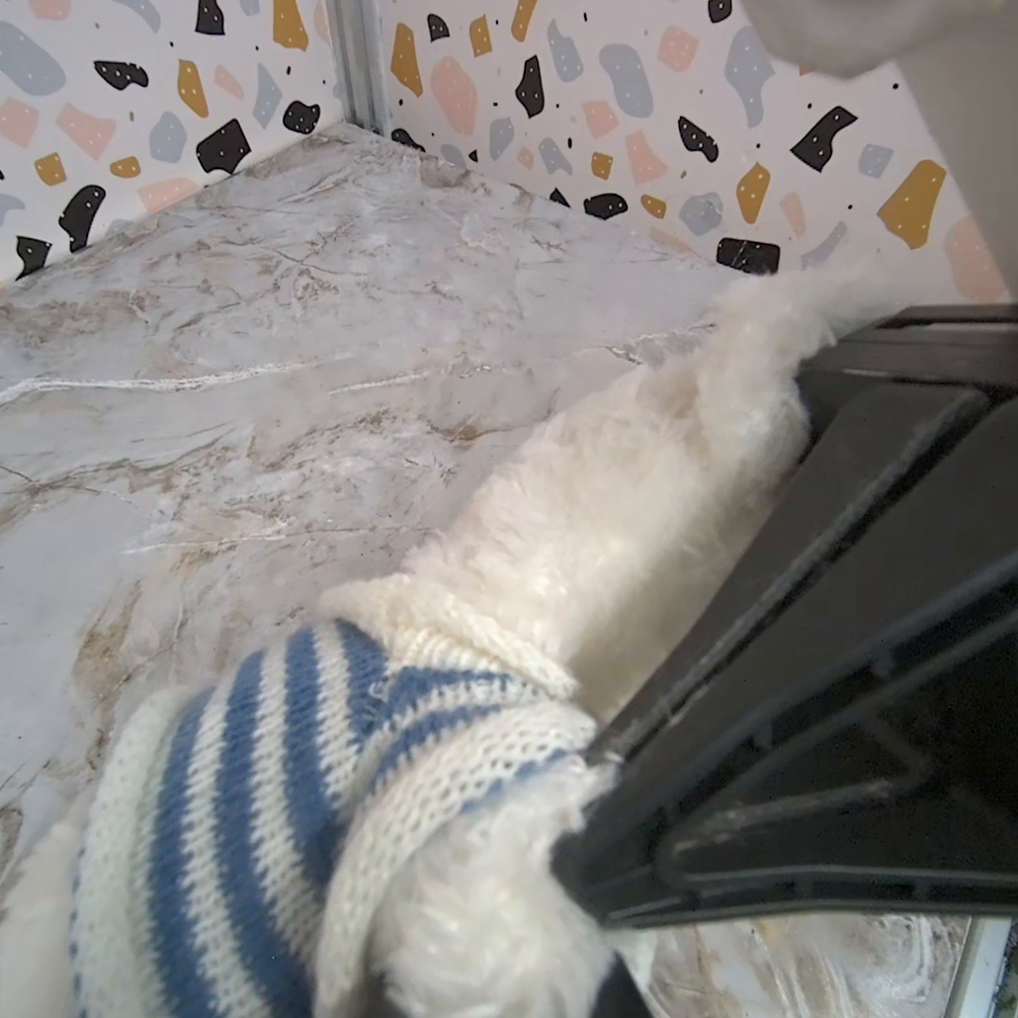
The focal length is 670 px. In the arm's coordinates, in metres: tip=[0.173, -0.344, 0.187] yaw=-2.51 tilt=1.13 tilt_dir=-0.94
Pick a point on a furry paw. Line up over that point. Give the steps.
Furry paw: at (489, 961)
Where the gripper would land: (494, 995)
Offset right in the image ~ -0.001 m
Offset up in the image ~ -0.001 m
Image right, in the arm's axes = (cos(yaw), sin(yaw)) = (cos(-2.51), sin(-2.51)) = (-0.807, -0.590)
Image up, in the arm's axes = (-sin(yaw), cos(yaw)) = (0.590, -0.807)
Move = offset right * image right + offset up * image up = -0.001 * (-0.807, -0.590) + (-0.001) * (0.590, -0.807) = (0.000, 0.001) m
New position = tip + move = (0.173, -0.344) + (0.000, 0.001) = (0.173, -0.343) m
Distance to move = sqrt(0.000**2 + 0.001**2) = 0.001 m
Already lined up (within 0.02 m)? 0.001 < 0.02, so yes
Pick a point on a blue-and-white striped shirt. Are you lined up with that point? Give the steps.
Blue-and-white striped shirt: at (221, 826)
Where the gripper would land: (494, 995)
Offset right in the image ~ -0.042 m
Offset up in the image ~ 0.021 m
Image right, in the arm's axes = (cos(yaw), sin(yaw)) = (cos(-2.51), sin(-2.51)) = (-0.807, -0.590)
Image up, in the arm's axes = (-sin(yaw), cos(yaw)) = (0.590, -0.807)
Move = offset right * image right + offset up * image up = -0.042 * (-0.807, -0.590) + 0.021 * (0.590, -0.807) = (0.046, 0.008) m
New position = tip + move = (0.173, -0.344) + (0.046, 0.008) = (0.219, -0.336) m
Distance to move = sqrt(0.046**2 + 0.008**2) = 0.047 m
Lined up (within 0.02 m)? 0.047 >= 0.02, so no
